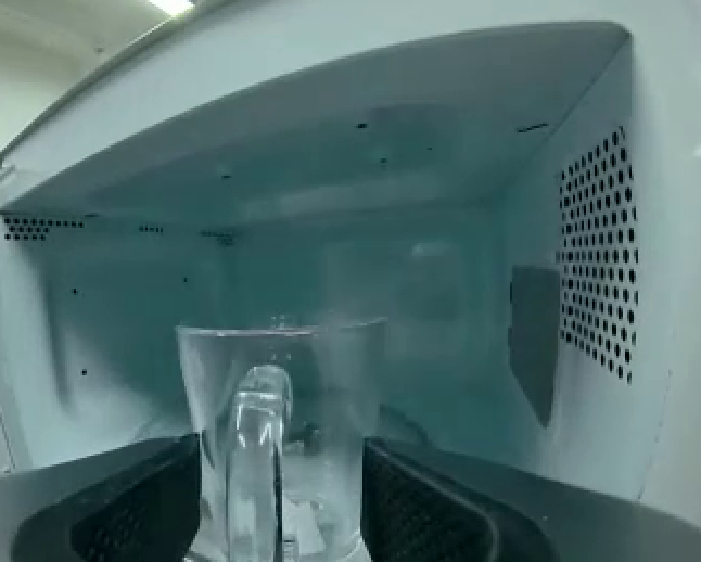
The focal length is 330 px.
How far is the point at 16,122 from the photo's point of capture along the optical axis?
176.5 centimetres

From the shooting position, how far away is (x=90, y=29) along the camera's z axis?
1.94 metres

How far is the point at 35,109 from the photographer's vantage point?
1.92 metres

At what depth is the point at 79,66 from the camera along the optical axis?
225.7 cm
